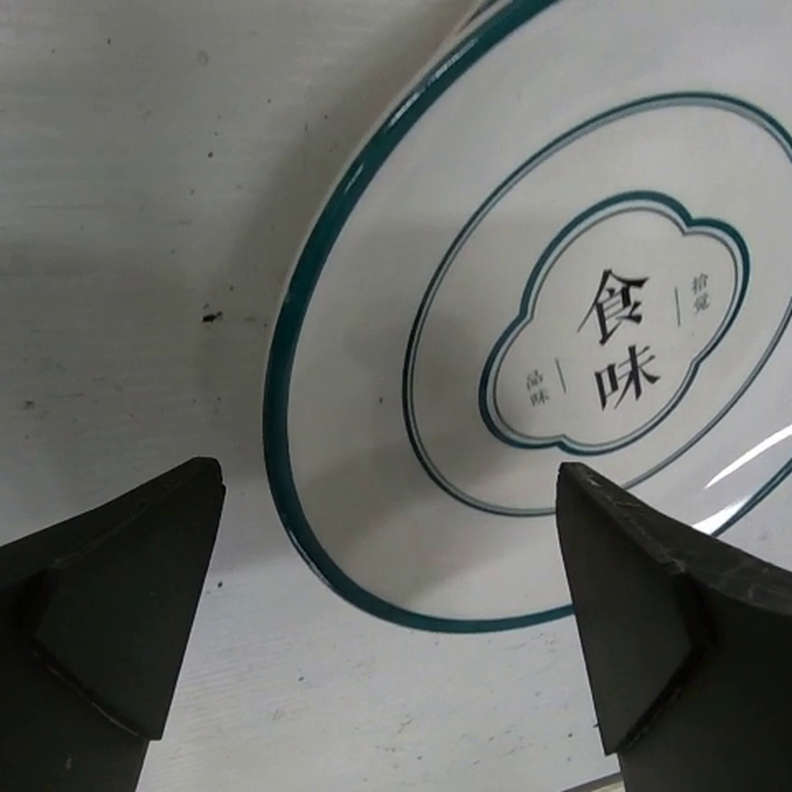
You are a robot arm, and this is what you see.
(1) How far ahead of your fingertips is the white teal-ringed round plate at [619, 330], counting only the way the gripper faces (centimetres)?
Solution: about 4.4 centimetres
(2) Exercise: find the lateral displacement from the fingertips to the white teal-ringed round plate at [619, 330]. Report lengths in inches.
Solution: 2.4 inches to the right
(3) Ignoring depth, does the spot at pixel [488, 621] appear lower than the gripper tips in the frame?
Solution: yes
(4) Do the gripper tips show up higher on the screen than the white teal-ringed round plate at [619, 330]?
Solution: no
